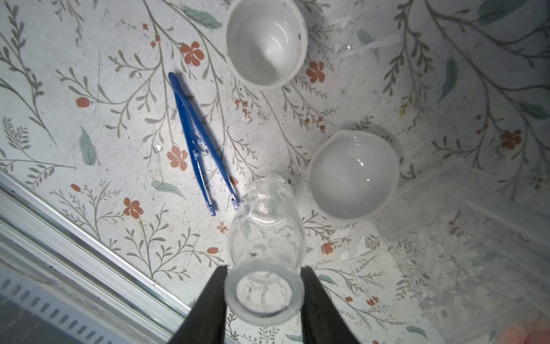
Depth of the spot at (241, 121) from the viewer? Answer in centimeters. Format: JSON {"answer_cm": 15.0}
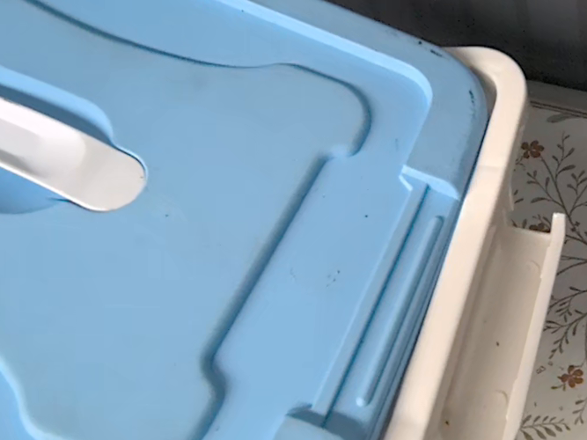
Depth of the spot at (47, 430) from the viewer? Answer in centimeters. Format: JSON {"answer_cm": 18.8}
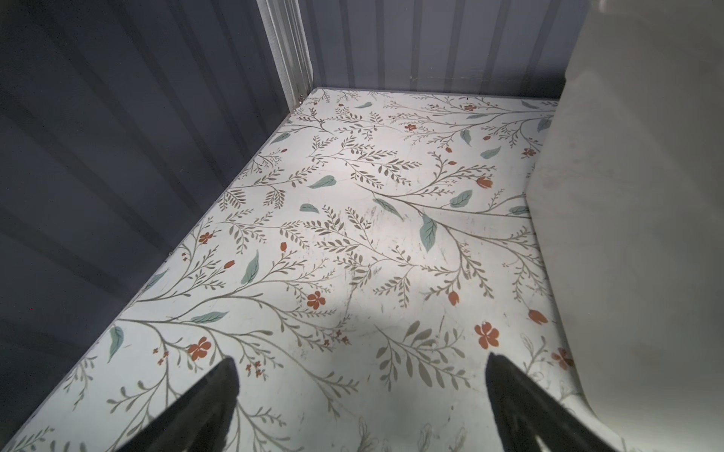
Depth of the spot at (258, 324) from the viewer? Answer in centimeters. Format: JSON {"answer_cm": 19.7}
